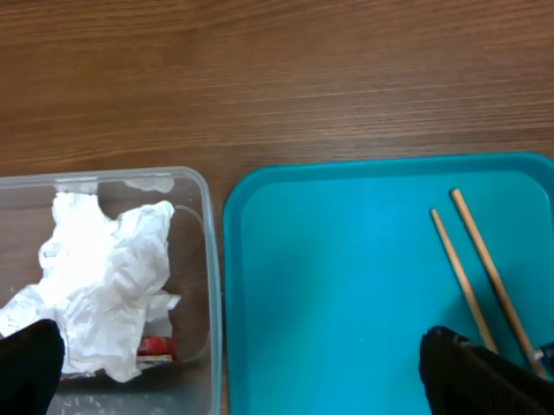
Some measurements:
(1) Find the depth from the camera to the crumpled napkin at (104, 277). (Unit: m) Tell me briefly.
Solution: About 0.311 m from the camera.
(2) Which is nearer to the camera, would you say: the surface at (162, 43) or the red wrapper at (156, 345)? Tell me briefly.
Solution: The red wrapper at (156, 345), by the look of it.
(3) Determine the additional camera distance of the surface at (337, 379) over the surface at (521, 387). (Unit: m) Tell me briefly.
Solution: About 0.274 m further away.
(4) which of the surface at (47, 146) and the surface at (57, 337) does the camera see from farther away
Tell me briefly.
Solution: Farther: the surface at (47, 146)
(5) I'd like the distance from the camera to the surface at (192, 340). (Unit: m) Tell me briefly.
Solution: It's roughly 0.345 m from the lens.
